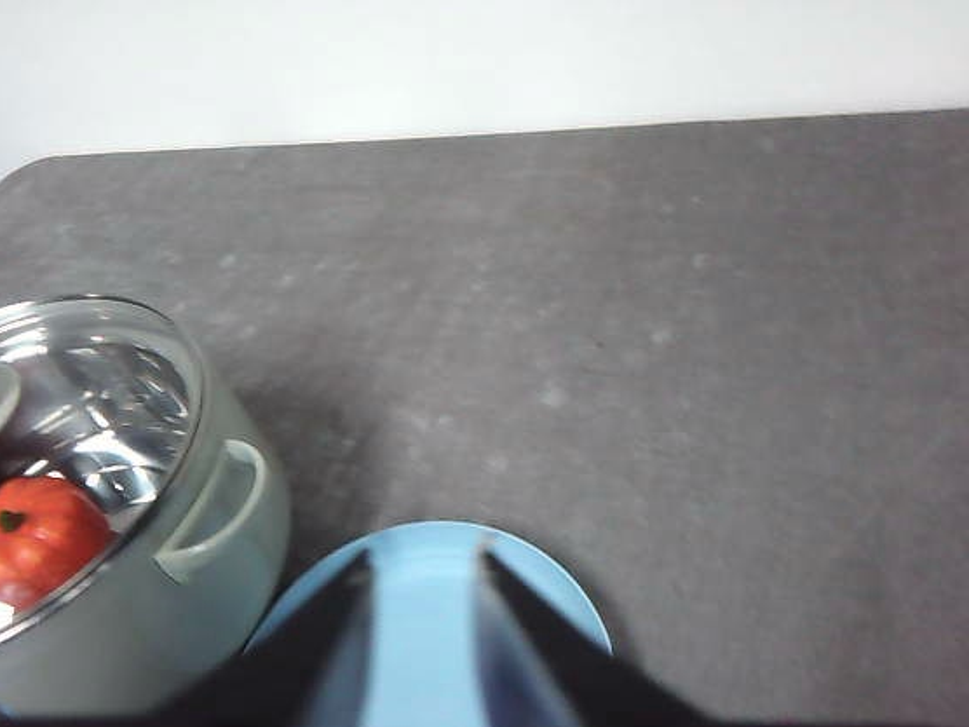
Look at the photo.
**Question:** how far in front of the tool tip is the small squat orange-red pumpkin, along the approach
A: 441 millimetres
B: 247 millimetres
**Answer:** B

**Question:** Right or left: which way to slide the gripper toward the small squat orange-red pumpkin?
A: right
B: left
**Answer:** B

